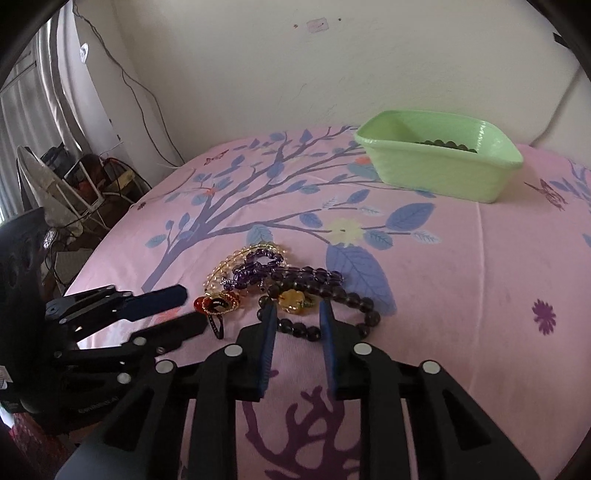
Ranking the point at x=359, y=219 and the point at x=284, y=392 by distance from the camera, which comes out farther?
the point at x=359, y=219
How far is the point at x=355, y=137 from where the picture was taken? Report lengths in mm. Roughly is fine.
193mm
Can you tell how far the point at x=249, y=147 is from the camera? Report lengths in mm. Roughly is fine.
440mm
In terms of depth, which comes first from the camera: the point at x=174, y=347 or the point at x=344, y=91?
the point at x=174, y=347
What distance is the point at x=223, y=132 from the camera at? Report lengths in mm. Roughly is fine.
489mm
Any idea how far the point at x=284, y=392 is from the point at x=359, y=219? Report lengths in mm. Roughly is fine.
145mm
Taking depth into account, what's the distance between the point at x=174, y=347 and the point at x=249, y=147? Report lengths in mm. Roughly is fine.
431mm
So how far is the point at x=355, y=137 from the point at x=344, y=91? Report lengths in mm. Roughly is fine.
203mm
